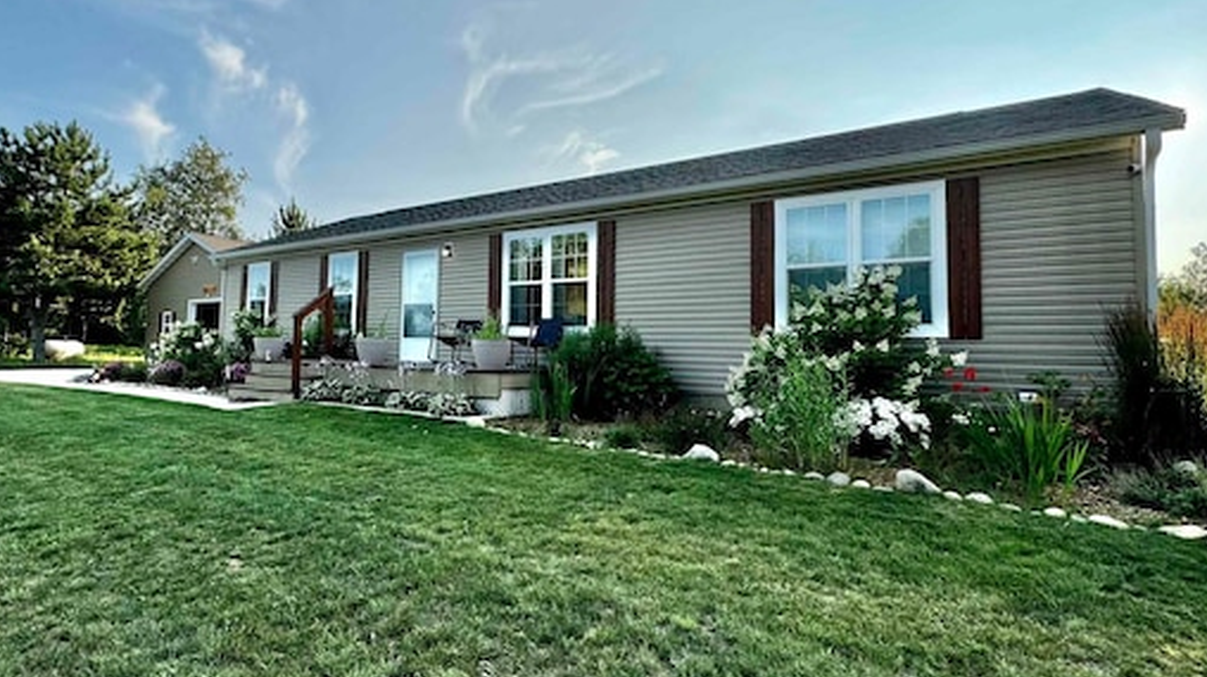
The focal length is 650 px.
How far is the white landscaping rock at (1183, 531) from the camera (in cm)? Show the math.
Endpoints: (1159, 531), (1206, 531)
Actual size ≈ 28.3 cm
Apparent size = 1206 − 1159 = 47 px
Depth = focal length × actual size ÷ apparent size = 650 × 28.3 ÷ 47 = 391.4 cm
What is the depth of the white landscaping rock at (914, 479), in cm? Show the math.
Endpoints: (893, 485), (939, 487)
Actual size ≈ 33.4 cm
Apparent size = √((939 − 893)² + (487 − 485)²) = 46 px
Depth = focal length × actual size ÷ apparent size = 650 × 33.4 ÷ 46 = 472.0 cm
